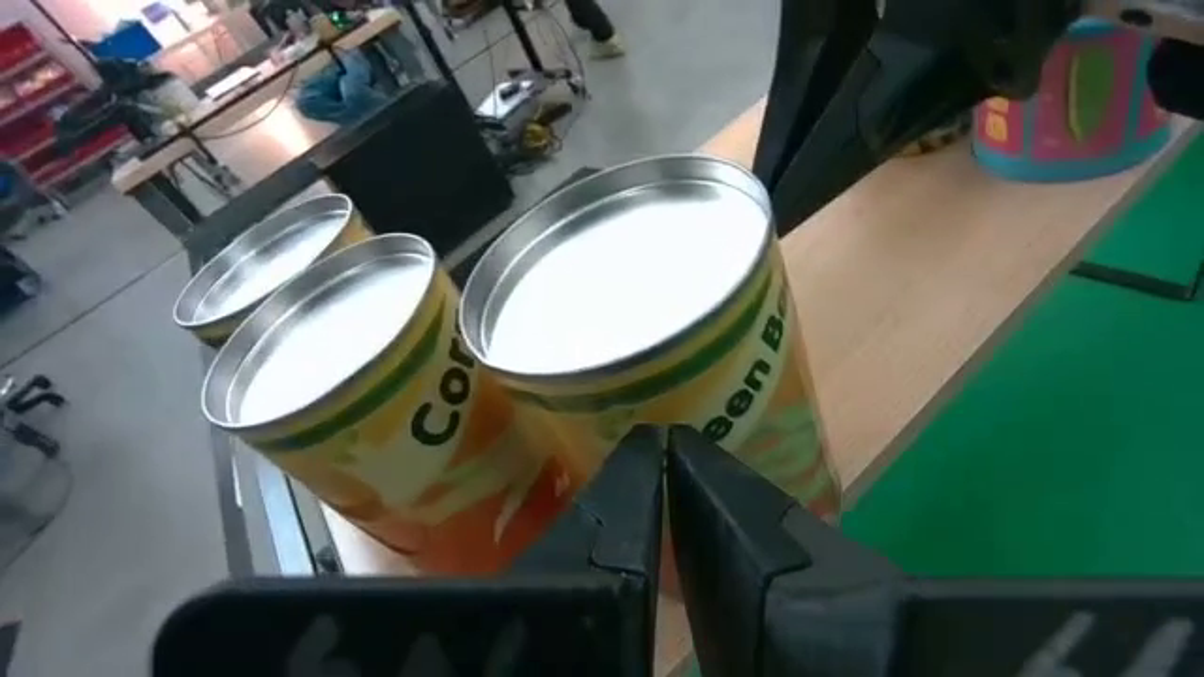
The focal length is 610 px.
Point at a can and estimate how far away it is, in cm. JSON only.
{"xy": [315, 226], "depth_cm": 21.8}
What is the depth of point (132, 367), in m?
3.081
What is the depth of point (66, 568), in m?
2.091
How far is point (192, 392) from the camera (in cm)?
264.7
